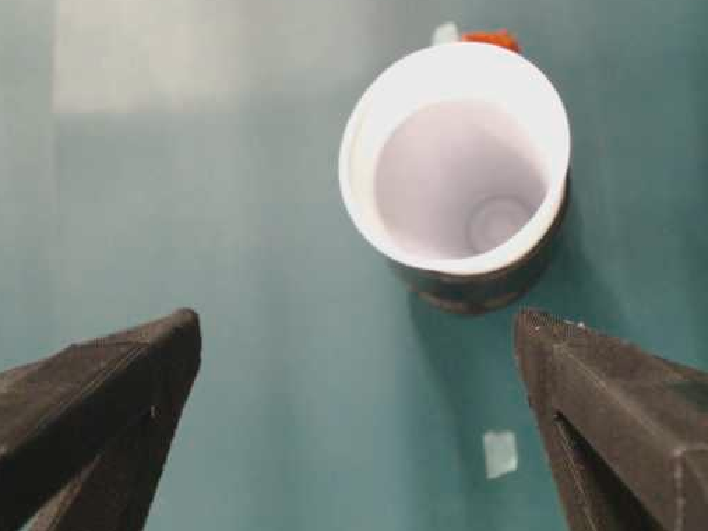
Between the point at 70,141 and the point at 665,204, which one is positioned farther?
the point at 70,141

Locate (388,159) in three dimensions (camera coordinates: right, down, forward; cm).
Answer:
(1.3, -3.8, 32.1)

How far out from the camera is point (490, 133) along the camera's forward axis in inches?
12.66

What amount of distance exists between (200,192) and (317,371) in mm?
99

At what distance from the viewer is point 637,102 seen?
381 mm

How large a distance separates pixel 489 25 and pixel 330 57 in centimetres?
7.4

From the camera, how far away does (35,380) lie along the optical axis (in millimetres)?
84

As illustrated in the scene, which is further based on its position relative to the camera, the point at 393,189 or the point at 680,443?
the point at 393,189

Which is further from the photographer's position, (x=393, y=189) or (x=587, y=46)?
(x=587, y=46)

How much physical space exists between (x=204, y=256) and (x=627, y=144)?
19.0 cm

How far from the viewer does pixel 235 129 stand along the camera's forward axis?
40.5 cm

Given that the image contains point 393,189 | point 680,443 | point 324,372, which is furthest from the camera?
point 324,372

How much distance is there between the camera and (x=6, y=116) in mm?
425

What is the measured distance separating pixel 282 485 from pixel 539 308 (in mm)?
128

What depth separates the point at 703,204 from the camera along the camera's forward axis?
0.36 m

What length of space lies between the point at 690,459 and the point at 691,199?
324 millimetres

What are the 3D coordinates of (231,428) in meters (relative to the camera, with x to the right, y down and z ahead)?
(-0.051, 0.068, 0.363)

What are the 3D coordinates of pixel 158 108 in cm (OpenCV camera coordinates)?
(-9.0, -7.3, 41.4)

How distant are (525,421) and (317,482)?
0.09m

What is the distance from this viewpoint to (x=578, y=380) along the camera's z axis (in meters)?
0.09

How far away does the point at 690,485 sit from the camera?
6.5 centimetres

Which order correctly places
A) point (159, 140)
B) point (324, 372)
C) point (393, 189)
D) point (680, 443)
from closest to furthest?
point (680, 443), point (393, 189), point (324, 372), point (159, 140)

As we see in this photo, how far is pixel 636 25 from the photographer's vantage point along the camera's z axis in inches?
15.46
